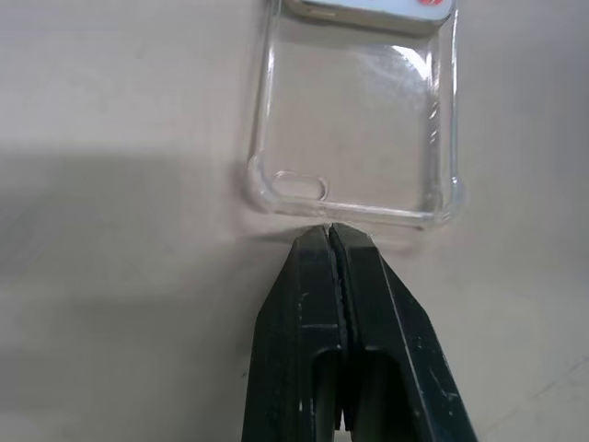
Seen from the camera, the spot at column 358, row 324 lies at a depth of six centimetres.
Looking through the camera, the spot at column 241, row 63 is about eleven centimetres away.
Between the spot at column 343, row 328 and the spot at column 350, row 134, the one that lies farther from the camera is the spot at column 350, row 134.
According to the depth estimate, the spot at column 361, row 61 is eleven centimetres from the camera.
